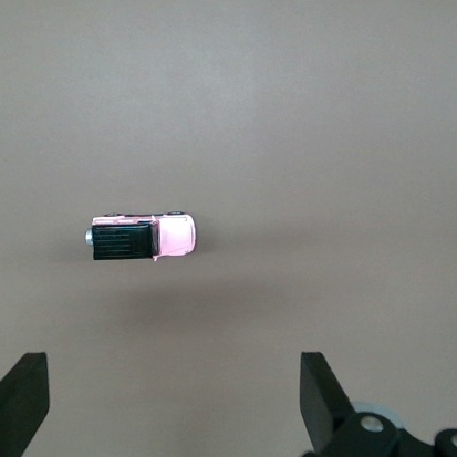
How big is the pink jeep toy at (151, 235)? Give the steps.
Physical size ≈ 13.1 cm
Edge pixels: (85, 238), (195, 234)
Apparent size = √((195 − 85)² + (238 − 234)²) = 110 px
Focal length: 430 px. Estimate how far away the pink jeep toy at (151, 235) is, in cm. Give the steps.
Depth = focal length × physical size ÷ apparent size = 430 × 13.1 ÷ 110 = 51.2 cm
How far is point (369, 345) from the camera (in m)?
0.582
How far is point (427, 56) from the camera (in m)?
0.536
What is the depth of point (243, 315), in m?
0.573
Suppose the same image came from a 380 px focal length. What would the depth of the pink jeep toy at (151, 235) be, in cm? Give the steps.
Depth = focal length × physical size ÷ apparent size = 380 × 13.1 ÷ 110 = 45.3 cm
